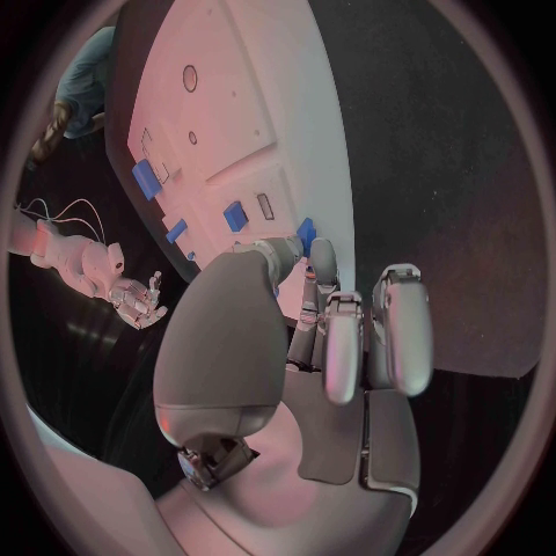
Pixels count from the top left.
1. Given 48 mm, is point column 370, row 206 nearer the camera than that? Yes or no?
No
2. How far is point column 363, row 261 from me, looking through this camera? (in millimetres) Tell me briefly.
About 155 mm.
3. the depth at point column 212, row 147? (in millimetres) Answer in a sentence.
I'd say 134 mm.
4. Camera-to-point column 304, row 198 range? (in millimetres) Tell me briefly.
139 mm or so.
5. what is distance of point column 210, row 250 to the camera
(in millimetres) Tell me briefly.
Close to 282 mm.
6. depth from camera for point column 393, row 172
(in millimetres) Tell me briefly.
Somewhere near 90 mm.
